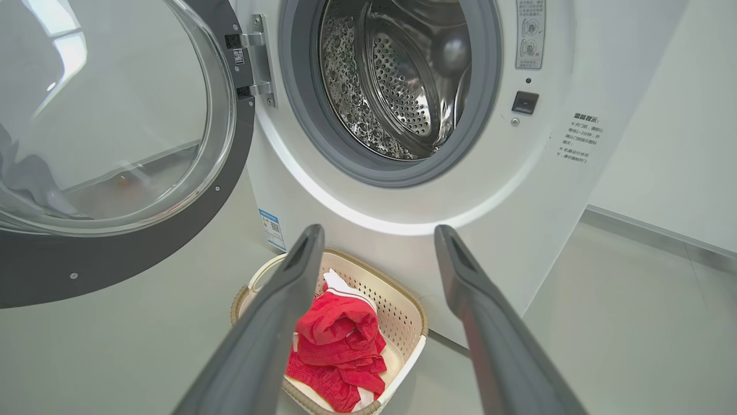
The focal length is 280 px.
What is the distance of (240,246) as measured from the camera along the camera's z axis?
0.776 meters

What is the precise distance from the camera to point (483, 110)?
323 millimetres

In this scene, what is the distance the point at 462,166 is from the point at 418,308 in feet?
0.774

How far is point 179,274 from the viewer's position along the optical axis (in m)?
0.688

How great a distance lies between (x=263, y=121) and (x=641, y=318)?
0.928 m

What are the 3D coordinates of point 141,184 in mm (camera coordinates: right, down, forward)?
(-307, -62, 373)

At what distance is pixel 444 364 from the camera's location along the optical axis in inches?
21.25

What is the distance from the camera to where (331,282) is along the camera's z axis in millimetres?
474

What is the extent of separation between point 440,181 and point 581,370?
0.484m

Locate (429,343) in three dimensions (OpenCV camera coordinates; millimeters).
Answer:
(127, 232, 572)

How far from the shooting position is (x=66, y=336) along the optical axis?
536mm

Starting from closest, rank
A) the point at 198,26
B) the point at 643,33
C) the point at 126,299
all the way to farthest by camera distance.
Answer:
the point at 643,33 → the point at 198,26 → the point at 126,299

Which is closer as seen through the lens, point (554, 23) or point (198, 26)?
point (554, 23)

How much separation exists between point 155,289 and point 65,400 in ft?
0.831

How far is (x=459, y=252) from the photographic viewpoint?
0.100m

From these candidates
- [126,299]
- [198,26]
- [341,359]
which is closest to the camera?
[198,26]

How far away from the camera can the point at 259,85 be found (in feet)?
1.501

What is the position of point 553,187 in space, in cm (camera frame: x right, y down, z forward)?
(20.7, -4.8, 30.9)

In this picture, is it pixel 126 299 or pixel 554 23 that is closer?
pixel 554 23

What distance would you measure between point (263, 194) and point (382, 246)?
29.8 cm

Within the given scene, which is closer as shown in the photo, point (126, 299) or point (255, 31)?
point (255, 31)

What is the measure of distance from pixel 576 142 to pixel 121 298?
876 mm

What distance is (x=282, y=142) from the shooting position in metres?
0.521
